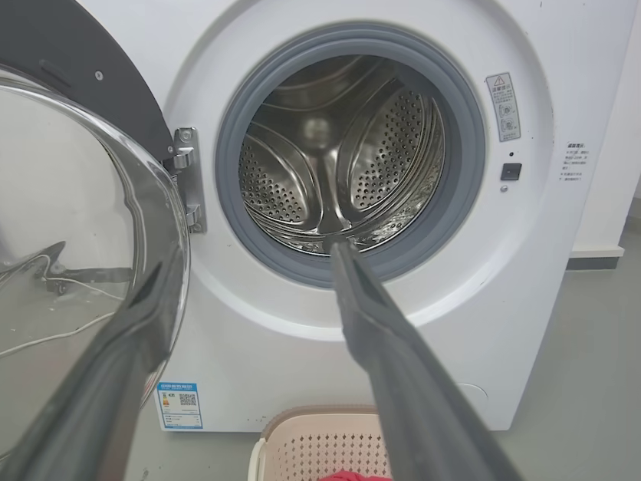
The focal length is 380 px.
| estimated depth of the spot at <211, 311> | 542 millimeters. |
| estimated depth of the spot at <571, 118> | 474 millimeters. |
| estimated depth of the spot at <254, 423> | 646 millimeters. |
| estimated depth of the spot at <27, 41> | 237 millimeters. |
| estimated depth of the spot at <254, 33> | 415 millimeters. |
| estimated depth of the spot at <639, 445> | 722 millimeters. |
